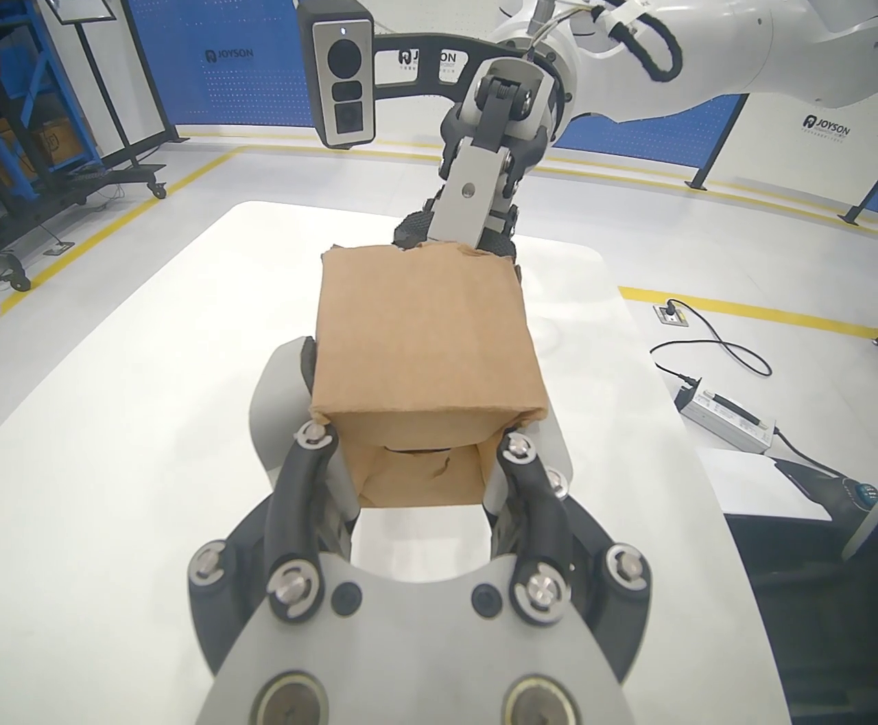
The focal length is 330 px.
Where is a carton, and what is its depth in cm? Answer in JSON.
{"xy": [420, 336], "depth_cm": 10.4}
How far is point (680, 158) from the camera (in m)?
2.52
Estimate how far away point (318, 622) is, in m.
0.06
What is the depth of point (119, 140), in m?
2.23
